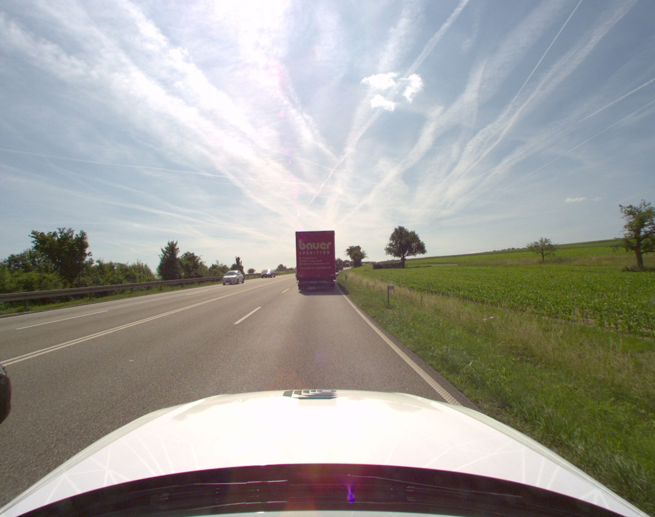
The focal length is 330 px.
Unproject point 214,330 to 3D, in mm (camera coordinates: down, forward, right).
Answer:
(1801, 8088, -2915)

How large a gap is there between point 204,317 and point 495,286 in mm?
20813

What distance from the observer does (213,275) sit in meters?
42.5

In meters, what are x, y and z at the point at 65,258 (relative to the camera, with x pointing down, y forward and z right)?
(0.01, 20.08, -17.17)

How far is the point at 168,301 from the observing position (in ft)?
54.9

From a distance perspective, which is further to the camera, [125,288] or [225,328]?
[125,288]

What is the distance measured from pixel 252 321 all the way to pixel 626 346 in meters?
9.52

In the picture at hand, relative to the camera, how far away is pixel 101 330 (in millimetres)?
8338

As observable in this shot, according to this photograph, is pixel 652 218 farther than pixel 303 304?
Yes

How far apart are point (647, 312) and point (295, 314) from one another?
1119cm

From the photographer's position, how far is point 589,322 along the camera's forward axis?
40.8 ft

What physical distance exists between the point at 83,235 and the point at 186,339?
1973 cm

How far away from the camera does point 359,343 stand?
6626 mm

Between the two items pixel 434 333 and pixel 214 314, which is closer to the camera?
pixel 434 333

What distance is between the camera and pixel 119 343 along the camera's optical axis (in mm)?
6653

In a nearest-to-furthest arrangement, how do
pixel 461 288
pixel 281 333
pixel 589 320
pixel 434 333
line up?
pixel 434 333
pixel 281 333
pixel 589 320
pixel 461 288

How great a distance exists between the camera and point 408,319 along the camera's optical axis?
28.6 ft

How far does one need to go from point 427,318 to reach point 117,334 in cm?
804

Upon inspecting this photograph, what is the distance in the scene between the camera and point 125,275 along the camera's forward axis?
24631mm

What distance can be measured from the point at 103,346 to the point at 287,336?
3.88 meters

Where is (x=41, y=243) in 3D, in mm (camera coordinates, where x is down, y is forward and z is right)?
(-934, 19489, -18246)

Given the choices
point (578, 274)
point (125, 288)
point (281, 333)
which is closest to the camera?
point (281, 333)

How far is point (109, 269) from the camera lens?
75.1 ft
